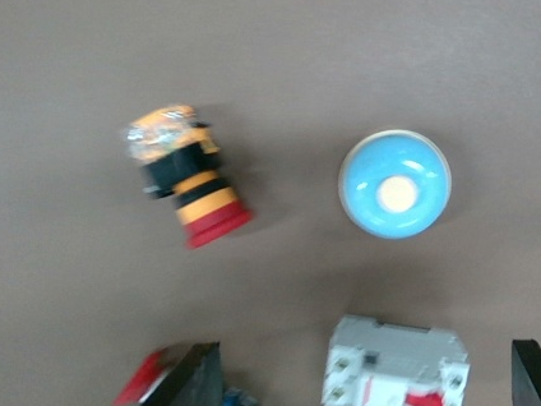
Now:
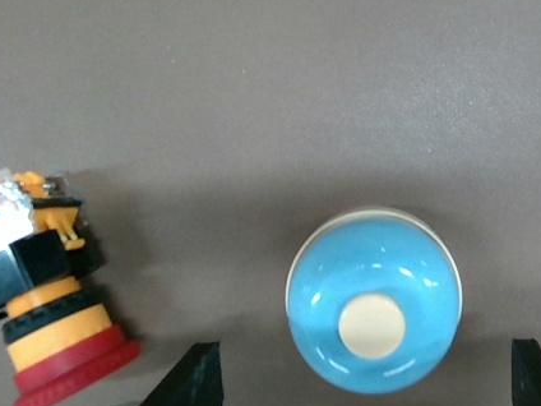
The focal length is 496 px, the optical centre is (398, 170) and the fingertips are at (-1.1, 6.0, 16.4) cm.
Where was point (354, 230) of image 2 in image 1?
[383, 141]
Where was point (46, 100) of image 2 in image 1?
[185, 58]
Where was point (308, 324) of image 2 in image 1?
[355, 198]
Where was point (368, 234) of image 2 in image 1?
[391, 143]
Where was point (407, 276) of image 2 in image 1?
[417, 167]
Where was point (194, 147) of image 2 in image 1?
[279, 90]
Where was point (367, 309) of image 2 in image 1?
[393, 185]
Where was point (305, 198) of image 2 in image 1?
[350, 123]
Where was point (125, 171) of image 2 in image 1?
[237, 105]
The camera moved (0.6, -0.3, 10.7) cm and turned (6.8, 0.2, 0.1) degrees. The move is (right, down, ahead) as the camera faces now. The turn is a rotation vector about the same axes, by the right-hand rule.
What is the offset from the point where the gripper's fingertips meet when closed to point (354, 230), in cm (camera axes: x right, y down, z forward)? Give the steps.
Same point in image 1: (383, 141)
Lens distortion: small
Corrected for the turn = (383, 141) rotated by (-6.8, -0.2, -0.1) degrees = (381, 200)
Shift in y = 200 - 230 = -30 px
Pixels from centre = 200 - 170 = 30 px
Depth = (focal length · move down - pixels from centre · move ahead) / shift = (496 · (-0.3) - 30 · 10.7) / (-30) = (-148.8 - 321) / (-30) = -469.8 / (-30) = 15.7 cm
Right of the camera = (x - centre x) · depth / focal length = (354 - 398) · 15.7 / 496 = -1.4 cm
Down from the camera = (y - centre y) · depth / focal length = (230 - 170) · 15.7 / 496 = 1.9 cm
From the fingertips = (right, down, depth) - fingertips = (-1.4, 1.9, 15.7) - (-1.1, 6.0, 16.4) = (-0.3, -4.1, -0.7) cm
Is that point where the fingertips would close? no
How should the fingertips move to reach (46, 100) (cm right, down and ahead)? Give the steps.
Same point in image 1: (185, 58)
Lens distortion: small
Corrected for the turn = (185, 58) rotated by (-6.8, -0.2, -0.1) degrees = (187, 119)
Shift in x = 187 - 46 = 141 px
Pixels from centre = 187 - 398 = -211 px
Depth = (focal length · move right - pixels from centre · move ahead) / shift = (496 · 0.6 - (-211) · 10.7) / 141 = (297.6 - (-2257.7)) / 141 = 2555.3 / 141 = 18.1 cm
Right of the camera ≈ -13.0 cm
Down from the camera ≈ -2.6 cm
From the fingertips = (right, down, depth) - fingertips = (-13.0, -2.6, 18.1) - (-1.1, 6.0, 16.4) = (-11.9, -8.6, 1.7) cm
Is that point where the fingertips would close? no
